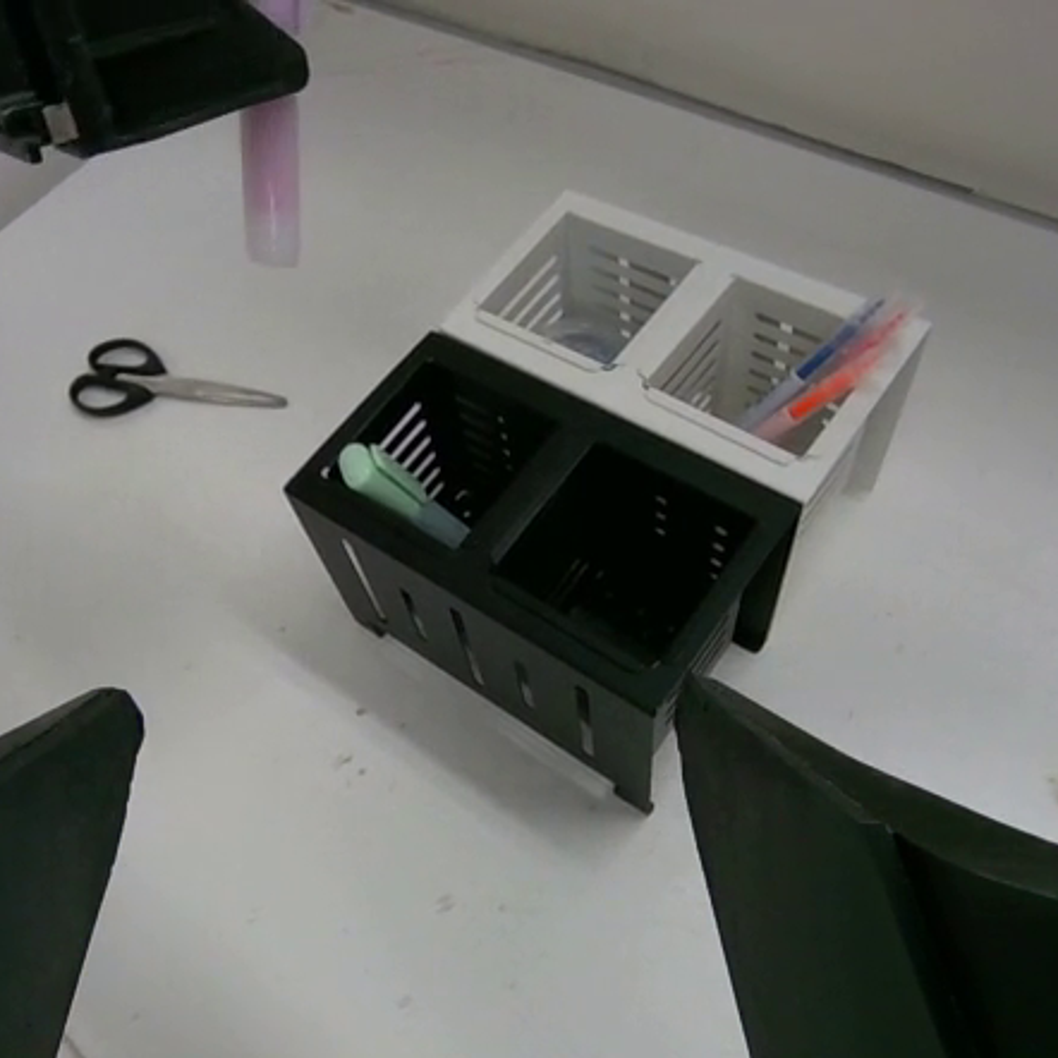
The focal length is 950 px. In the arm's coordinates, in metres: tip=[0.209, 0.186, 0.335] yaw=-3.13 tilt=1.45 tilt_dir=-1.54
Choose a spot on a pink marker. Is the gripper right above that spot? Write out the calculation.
Pink marker: pixel (271, 125)
Going straight down, the gripper lands at: (555, 1014)
Error right in the image ≈ -0.055 m
Error up in the image ≈ 0.234 m
Image right, in the arm's axes = (cos(yaw), sin(yaw)) = (cos(-3.13), sin(-3.13)) = (-1.000, -0.012)
Image up, in the arm's axes = (-sin(yaw), cos(yaw)) = (0.012, -1.000)
Move = error right * image right + error up * image up = -0.055 * (-1.000, -0.012) + 0.234 * (0.012, -1.000) = (0.058, -0.233) m
Goal = tip + move = (0.209, 0.186) + (0.058, -0.233) = (0.267, -0.047) m
Length of the move = sqrt(0.058^2 + (-0.233)^2) = 0.240 m
Lined up (within 0.02 m)? 0.240 >= 0.02, so no
